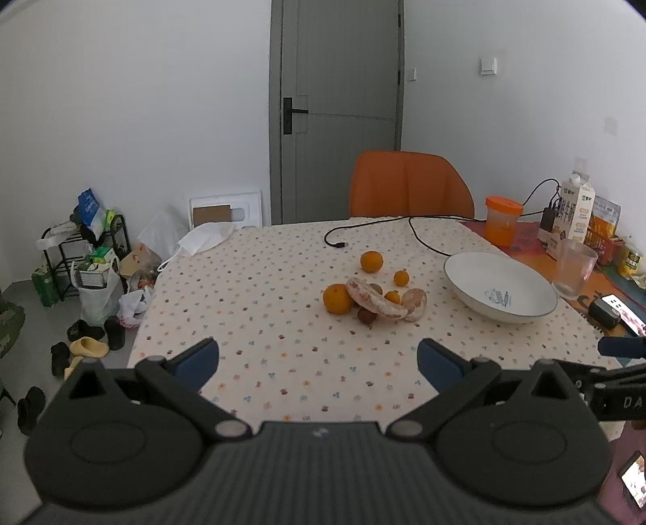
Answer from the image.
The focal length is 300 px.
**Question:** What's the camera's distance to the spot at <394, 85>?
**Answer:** Depth: 1697 millimeters.

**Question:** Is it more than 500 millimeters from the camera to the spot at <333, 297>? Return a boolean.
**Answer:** False

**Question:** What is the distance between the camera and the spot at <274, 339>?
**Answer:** 358 millimeters, roughly.

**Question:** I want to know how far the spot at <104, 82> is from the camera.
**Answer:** Its depth is about 1221 millimeters.

